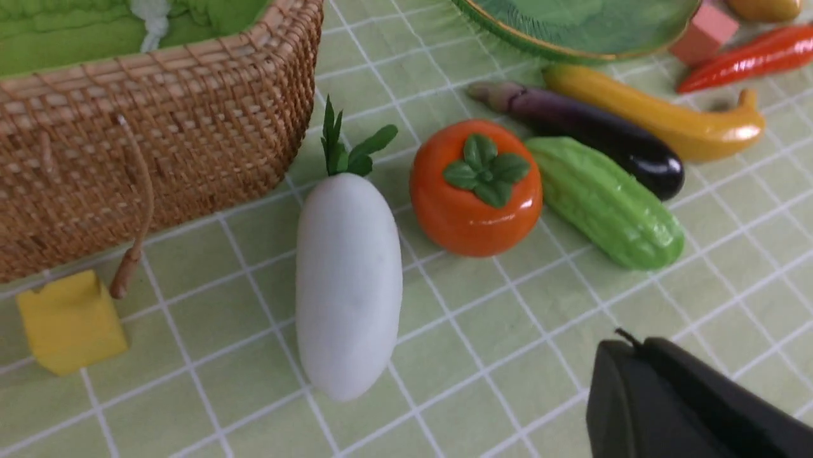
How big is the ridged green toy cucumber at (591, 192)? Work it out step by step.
Physical size ≈ 12.1 cm
Edges: (529, 140), (674, 261)
Size in the image = √((674 - 529)² + (261 - 140)²) = 189 px
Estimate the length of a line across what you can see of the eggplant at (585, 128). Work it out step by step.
Physical size ≈ 15.1 cm
Edges: (497, 82), (684, 181)
Size in the image = √((684 - 497)² + (181 - 82)²) = 212 px
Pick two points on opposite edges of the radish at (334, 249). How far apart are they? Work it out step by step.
Physical size ≈ 5.6 cm
Edges: (297, 249), (399, 250)
Size in the image = √((399 - 297)² + (250 - 249)²) = 102 px
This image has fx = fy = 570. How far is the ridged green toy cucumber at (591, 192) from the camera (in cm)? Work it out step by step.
Distance from the camera = focal length · physical size / size in the image = 570 · 12.1 / 189 = 36.5 cm
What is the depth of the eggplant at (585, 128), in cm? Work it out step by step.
Distance from the camera = focal length · physical size / size in the image = 570 · 15.1 / 212 = 40.6 cm
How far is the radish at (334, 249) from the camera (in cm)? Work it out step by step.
Distance from the camera = focal length · physical size / size in the image = 570 · 5.6 / 102 = 31.3 cm
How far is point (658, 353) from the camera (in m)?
0.106
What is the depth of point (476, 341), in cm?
35.3
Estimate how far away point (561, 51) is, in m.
0.441
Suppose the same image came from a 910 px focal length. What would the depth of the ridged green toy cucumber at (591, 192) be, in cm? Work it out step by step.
Distance from the camera = focal length · physical size / size in the image = 910 · 12.1 / 189 = 58.3 cm
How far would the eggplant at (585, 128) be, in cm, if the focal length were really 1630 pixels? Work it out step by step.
Distance from the camera = focal length · physical size / size in the image = 1630 · 15.1 / 212 = 116.1 cm
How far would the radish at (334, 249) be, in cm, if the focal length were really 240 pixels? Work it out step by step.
Distance from the camera = focal length · physical size / size in the image = 240 · 5.6 / 102 = 13.2 cm
